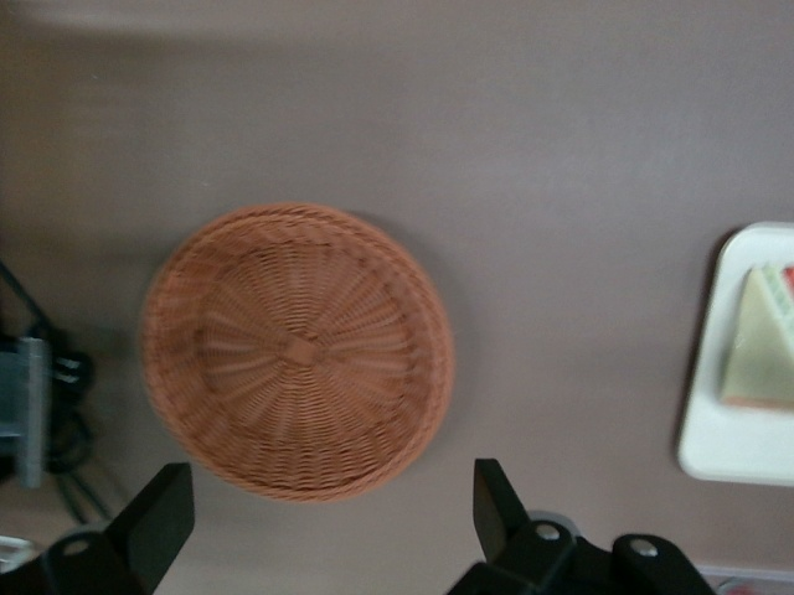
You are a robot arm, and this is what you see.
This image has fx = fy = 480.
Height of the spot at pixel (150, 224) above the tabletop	0.000 m
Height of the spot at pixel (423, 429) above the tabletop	0.056 m
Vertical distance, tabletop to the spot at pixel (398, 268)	0.055 m
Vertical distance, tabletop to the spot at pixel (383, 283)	0.018 m
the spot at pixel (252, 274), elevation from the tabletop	0.015 m
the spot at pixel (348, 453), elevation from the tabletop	0.030 m
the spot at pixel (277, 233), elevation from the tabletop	0.033 m
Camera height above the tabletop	0.473 m
